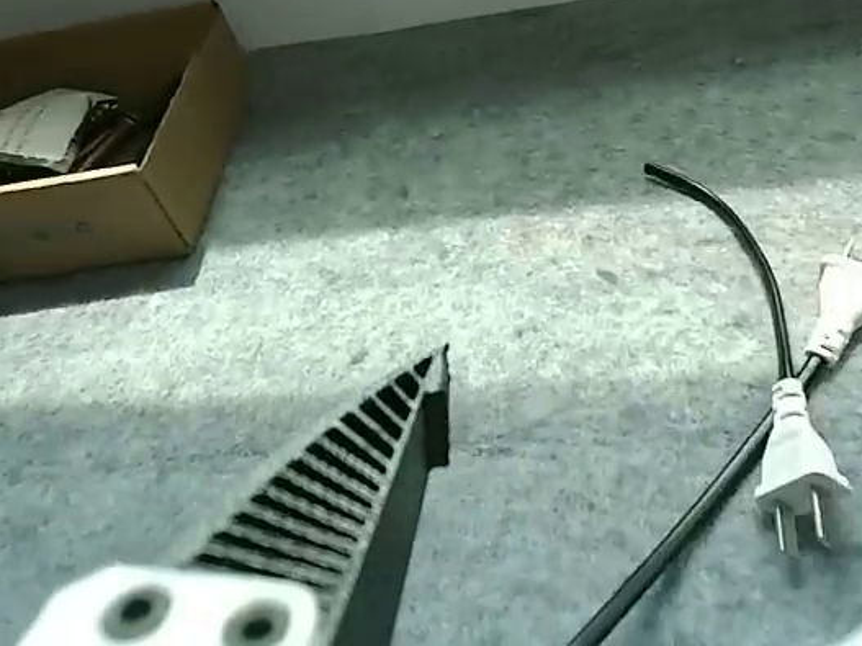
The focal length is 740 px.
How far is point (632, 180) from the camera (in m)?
0.312
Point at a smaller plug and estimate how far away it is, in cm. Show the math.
Position in the image: (802, 475)
Edges: (762, 482), (829, 449)
Size in the image = √((829 − 762)² + (482 − 449)²) = 75 px
Actual size ≈ 2.0 cm
Depth = focal length × actual size ÷ size in the image = 740 × 2.0 ÷ 75 = 19.7 cm
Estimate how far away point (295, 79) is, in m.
0.427
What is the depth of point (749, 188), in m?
0.296
